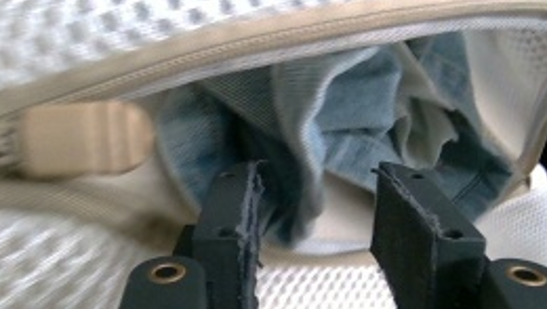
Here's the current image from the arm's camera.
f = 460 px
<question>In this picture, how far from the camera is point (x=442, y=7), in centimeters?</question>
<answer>I'd say 10.9 centimeters.</answer>
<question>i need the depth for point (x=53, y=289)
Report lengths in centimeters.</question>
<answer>I'd say 9.3 centimeters.</answer>
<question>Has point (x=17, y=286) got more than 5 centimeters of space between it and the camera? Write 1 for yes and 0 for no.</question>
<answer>1</answer>
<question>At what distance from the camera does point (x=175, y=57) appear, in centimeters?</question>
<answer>About 10.3 centimeters.</answer>
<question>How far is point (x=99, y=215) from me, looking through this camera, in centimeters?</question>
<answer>I'd say 11.1 centimeters.</answer>
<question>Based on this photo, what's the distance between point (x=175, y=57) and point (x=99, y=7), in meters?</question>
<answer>Around 0.021 meters, point to point.</answer>
